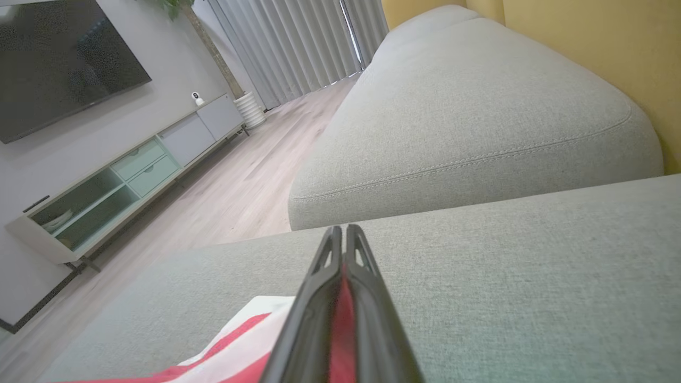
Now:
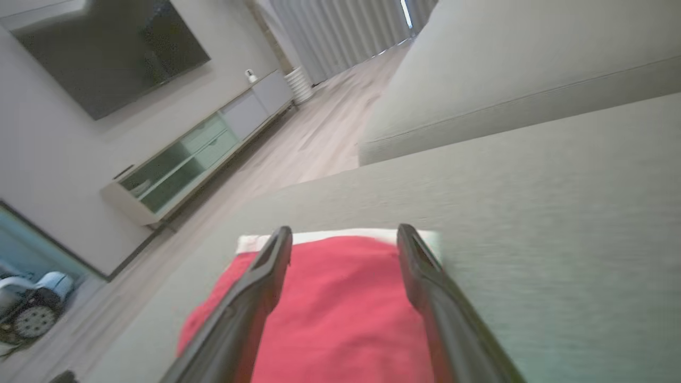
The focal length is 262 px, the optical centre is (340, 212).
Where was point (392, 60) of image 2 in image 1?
[342, 91]
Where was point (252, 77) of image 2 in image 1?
[199, 100]
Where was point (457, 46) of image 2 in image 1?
[388, 99]
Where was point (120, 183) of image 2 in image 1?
[31, 217]
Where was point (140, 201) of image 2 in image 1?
[56, 237]
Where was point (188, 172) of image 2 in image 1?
[118, 201]
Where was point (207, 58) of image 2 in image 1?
[148, 79]
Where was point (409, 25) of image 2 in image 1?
[359, 60]
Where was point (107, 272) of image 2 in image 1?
[12, 322]
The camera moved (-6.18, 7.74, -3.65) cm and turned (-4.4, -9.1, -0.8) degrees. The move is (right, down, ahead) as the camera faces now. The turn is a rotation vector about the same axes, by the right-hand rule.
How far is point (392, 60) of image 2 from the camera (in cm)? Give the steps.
In image 1: (342, 91)
Lens distortion: small
Without the rotation = (342, 91) rotated by (4.4, 9.1, 0.8) degrees = (387, 64)
Shift in x = 387 - 392 = -5 px, too small to triangulate
Estimated depth ≈ 265.5 cm
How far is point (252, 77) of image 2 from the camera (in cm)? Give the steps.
In image 1: (199, 100)
Lens distortion: small
Without the rotation = (199, 100) rotated by (4.4, 9.1, 0.8) degrees = (247, 82)
Shift in x = 247 - 252 = -5 px, too small to triangulate
Estimated depth ≈ 288.8 cm
